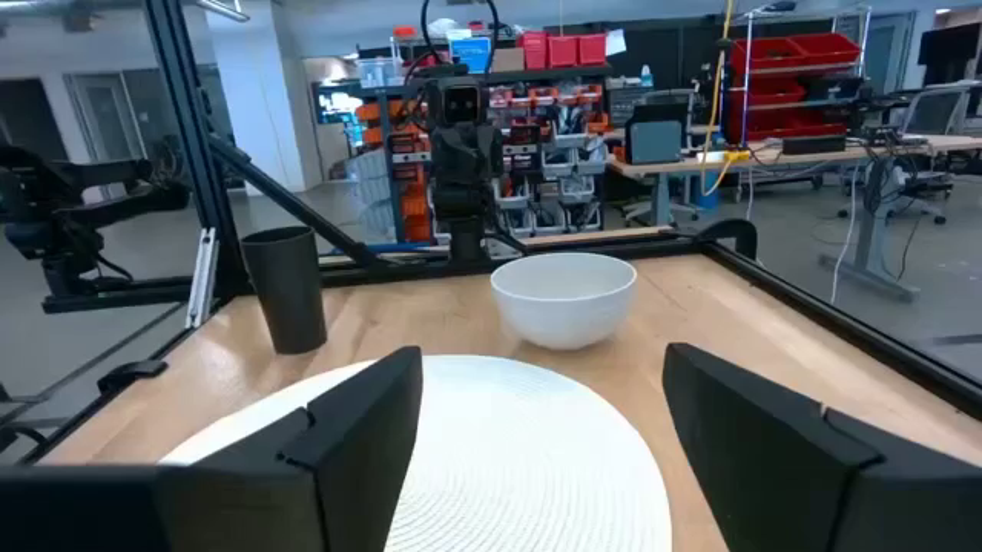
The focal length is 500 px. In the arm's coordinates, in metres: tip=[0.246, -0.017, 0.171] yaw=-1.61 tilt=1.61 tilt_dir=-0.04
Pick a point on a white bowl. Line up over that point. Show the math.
White bowl: at (571, 308)
Where the gripper would land: below the image
Offset right in the image ≈ 0.050 m
Offset up in the image ≈ 0.319 m
Image right, in the arm's axes = (cos(yaw), sin(yaw)) = (cos(-1.61), sin(-1.61)) = (-0.039, -0.999)
Image up, in the arm's axes = (-sin(yaw), cos(yaw)) = (0.999, -0.039)
Move = offset right * image right + offset up * image up = 0.050 * (-0.039, -0.999) + 0.319 * (0.999, -0.039) = (0.317, -0.062) m
Target = tip + move = (0.246, -0.017) + (0.317, -0.062) = (0.563, -0.079) m
Length of the move = sqrt(0.317^2 + (-0.062)^2) = 0.323 m
Lined up to begin with (within 0.02 m)? 0.323 >= 0.02, so no
